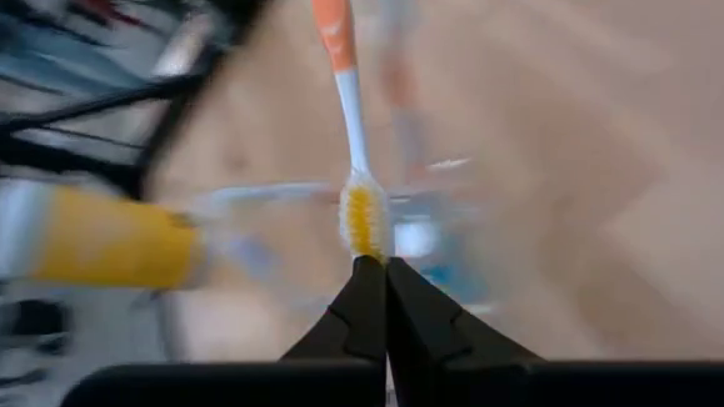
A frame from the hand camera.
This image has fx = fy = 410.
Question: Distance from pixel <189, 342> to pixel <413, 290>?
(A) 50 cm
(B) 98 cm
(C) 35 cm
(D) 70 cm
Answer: A

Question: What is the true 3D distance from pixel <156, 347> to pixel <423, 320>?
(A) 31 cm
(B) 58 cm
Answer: B

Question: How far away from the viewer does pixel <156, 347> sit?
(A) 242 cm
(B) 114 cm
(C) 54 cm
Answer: C

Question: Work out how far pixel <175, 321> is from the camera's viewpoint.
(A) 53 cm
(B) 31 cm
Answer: A

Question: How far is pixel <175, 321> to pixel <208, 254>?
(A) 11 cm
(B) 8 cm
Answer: A

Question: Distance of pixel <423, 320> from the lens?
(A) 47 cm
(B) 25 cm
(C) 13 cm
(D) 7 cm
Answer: D

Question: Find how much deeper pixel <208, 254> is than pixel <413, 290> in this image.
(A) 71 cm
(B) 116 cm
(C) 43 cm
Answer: C

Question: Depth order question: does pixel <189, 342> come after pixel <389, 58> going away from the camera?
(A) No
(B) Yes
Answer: B

